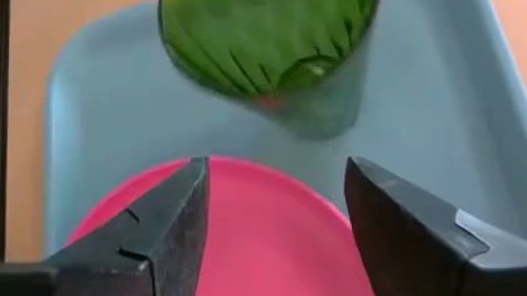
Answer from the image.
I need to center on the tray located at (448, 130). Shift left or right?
With the gripper as reference, the tray located at (448, 130) sits to the right.
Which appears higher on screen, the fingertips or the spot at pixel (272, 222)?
The fingertips are higher in the shot.
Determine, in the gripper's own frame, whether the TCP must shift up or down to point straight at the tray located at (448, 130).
In the tool frame, pointing straight at the tray located at (448, 130) requires the gripper to move down.
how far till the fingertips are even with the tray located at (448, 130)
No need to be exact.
The forward distance from the fingertips along the gripper's axis to the tray located at (448, 130) is 15 cm.
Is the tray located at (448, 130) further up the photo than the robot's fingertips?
Yes.
